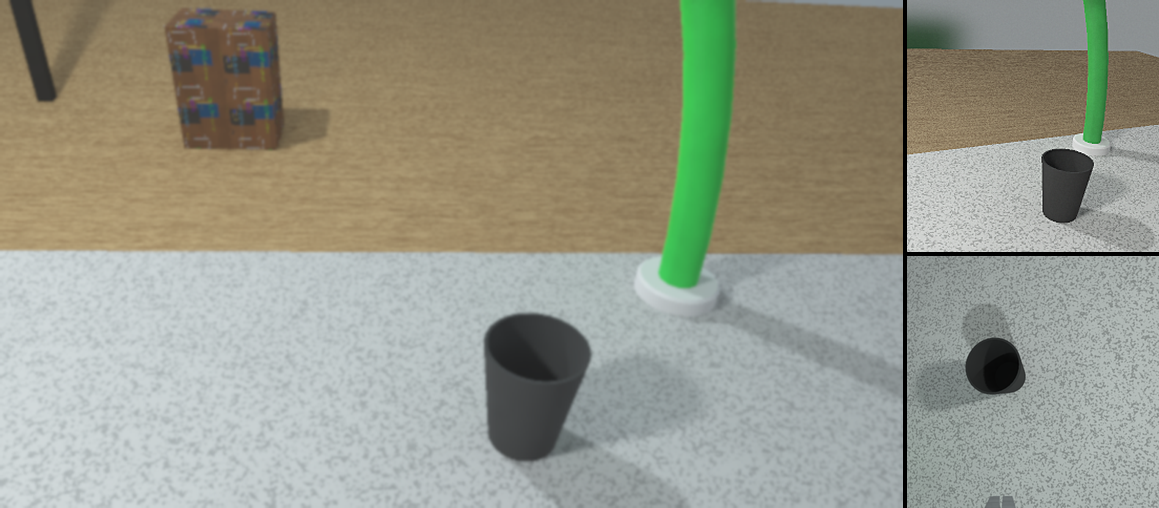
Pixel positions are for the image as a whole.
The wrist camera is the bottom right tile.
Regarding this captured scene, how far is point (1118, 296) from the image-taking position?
46.1 cm

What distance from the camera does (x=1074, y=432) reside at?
0.441m

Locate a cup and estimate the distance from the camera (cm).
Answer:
[995,367], 46.5 cm

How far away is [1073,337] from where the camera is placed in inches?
18.26

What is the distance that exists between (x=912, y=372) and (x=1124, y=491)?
43.0 cm

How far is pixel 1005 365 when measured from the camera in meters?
0.472

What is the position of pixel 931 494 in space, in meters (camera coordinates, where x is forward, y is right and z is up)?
(0.465, -0.182, -0.200)

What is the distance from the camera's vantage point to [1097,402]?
44.2cm

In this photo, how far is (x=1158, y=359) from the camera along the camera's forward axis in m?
0.436

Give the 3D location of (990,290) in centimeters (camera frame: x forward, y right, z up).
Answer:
(50.3, -8.1, 17.6)

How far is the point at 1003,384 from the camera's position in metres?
0.468

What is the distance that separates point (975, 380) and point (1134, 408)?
256 millimetres

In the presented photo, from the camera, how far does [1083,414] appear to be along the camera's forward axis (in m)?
0.442

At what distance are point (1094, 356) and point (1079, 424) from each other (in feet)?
0.382

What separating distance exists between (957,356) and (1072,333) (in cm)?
21.8
